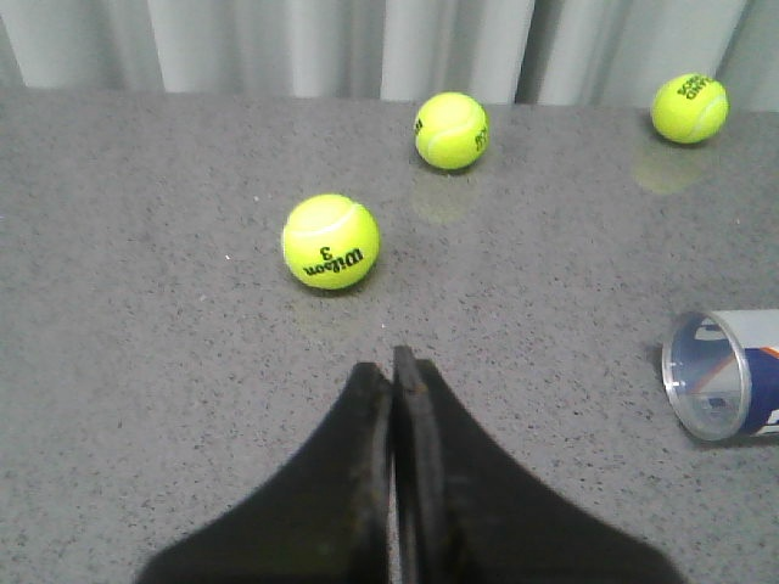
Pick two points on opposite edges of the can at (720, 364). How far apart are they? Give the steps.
True size ≈ 7.3 cm
Opposite edges: (720, 312), (720, 439)
Apparent size = 439 - 312 = 127 px
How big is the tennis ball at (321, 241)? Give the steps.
True size ≈ 6.7 cm
Opposite edges: (281, 241), (379, 241)
Apparent size = 379 - 281 = 98 px
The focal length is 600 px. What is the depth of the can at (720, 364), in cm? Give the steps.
Depth = focal length * true size / apparent size = 600 * 7.3 / 127 = 34.5 cm
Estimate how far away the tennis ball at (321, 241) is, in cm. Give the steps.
Depth = focal length * true size / apparent size = 600 * 6.7 / 98 = 41.0 cm
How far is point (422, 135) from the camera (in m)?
0.525
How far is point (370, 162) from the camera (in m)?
0.557
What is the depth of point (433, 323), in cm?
41.7
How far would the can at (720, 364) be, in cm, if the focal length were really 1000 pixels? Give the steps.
Depth = focal length * true size / apparent size = 1000 * 7.3 / 127 = 57.5 cm
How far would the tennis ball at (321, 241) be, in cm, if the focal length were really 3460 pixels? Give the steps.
Depth = focal length * true size / apparent size = 3460 * 6.7 / 98 = 236.6 cm
